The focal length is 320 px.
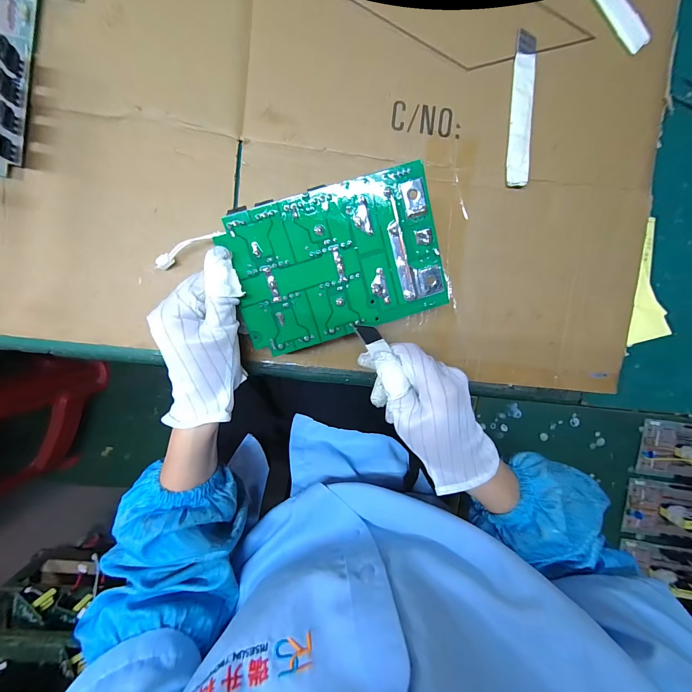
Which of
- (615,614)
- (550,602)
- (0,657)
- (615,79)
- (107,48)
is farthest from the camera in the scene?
(0,657)

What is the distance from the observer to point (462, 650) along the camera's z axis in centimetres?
17.8

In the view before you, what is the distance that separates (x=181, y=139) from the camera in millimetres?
282

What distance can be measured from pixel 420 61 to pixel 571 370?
0.331 meters

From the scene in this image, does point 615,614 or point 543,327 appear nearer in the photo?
point 615,614

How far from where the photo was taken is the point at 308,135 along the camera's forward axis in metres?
0.291

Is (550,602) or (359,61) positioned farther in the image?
(359,61)

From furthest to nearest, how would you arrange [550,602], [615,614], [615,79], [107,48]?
[615,79], [107,48], [615,614], [550,602]

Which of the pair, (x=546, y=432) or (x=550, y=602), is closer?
(x=550, y=602)

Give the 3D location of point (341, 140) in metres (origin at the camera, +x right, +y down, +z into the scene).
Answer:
(-0.004, -0.190, 0.292)

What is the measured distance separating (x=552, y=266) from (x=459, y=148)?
14.7 centimetres

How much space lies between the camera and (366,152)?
0.295 m

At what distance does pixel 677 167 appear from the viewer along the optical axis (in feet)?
1.057

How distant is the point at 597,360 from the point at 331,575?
0.322m

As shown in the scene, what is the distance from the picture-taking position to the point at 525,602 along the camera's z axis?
19.6 cm

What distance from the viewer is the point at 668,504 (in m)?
0.635

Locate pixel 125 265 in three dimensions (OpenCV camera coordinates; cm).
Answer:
(-20.2, -7.4, 28.9)

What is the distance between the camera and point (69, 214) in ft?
0.929

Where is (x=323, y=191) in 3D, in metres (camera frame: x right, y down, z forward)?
(-0.017, -0.114, 0.234)

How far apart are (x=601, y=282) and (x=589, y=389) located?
109 millimetres

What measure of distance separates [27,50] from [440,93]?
13.88 inches

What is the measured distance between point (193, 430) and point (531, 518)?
0.974 feet

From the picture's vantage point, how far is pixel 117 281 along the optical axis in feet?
0.946
